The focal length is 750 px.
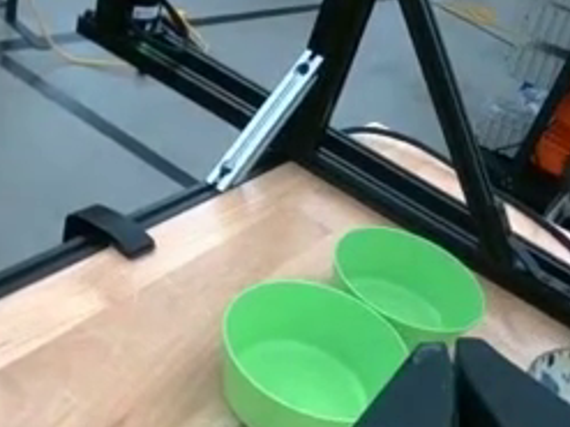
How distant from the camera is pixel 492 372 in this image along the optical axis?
3.51 inches

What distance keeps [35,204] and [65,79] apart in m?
0.79

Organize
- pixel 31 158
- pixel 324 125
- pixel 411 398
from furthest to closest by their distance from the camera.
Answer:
1. pixel 31 158
2. pixel 324 125
3. pixel 411 398

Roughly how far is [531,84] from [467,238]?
7.488 ft

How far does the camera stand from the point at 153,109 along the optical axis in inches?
106.62

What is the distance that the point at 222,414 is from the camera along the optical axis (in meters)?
0.45

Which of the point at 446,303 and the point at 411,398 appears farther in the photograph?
the point at 446,303

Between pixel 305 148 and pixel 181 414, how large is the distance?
0.35 m

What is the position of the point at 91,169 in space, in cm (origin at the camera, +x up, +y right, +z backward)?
(12.7, -56.1, -228.3)

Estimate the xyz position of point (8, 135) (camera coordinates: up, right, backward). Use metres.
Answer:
(0.229, -0.806, -2.313)

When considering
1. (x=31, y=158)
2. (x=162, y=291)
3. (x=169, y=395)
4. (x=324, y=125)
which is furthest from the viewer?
(x=31, y=158)

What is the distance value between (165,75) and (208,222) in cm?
25.7

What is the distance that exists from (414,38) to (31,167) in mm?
1765

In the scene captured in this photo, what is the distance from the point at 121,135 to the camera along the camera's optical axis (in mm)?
2504

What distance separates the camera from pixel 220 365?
1.567ft

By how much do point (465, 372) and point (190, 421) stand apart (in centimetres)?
36.6

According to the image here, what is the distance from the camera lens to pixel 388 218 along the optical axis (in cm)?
69.9

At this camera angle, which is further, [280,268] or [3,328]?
[280,268]

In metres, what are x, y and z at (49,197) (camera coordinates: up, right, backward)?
(0.042, -0.629, -2.110)

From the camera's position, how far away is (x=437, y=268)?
57.9cm

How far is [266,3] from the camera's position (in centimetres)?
366.4

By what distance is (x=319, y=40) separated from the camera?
687mm
